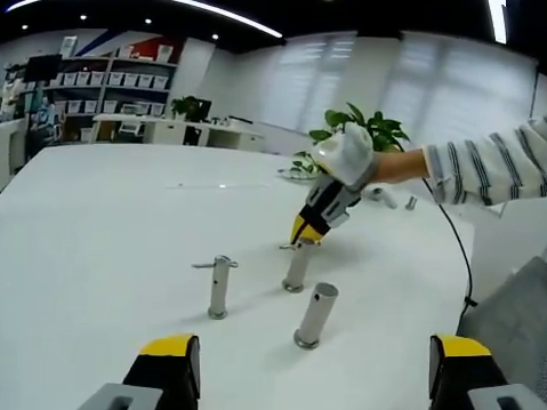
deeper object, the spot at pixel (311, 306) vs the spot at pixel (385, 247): The spot at pixel (385, 247)
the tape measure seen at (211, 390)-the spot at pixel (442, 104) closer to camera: No tape measure in view
